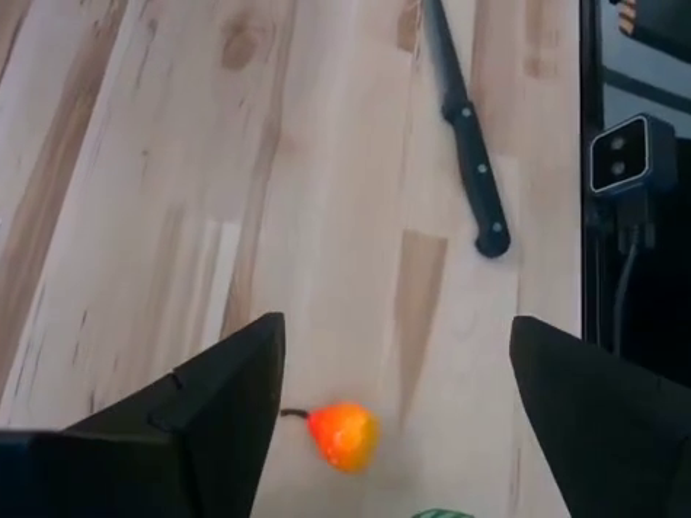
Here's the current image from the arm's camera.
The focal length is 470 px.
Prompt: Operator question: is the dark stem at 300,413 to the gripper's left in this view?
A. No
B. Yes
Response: B

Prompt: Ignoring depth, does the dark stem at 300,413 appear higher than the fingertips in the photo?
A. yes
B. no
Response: B

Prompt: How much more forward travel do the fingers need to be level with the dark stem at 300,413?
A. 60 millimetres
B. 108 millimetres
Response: B

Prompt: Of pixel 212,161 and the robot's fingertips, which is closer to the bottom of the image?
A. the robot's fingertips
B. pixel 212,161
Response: A

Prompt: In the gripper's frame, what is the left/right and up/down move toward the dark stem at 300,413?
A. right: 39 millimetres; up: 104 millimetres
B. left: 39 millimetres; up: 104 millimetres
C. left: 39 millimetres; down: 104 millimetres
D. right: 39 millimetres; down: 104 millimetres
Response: C

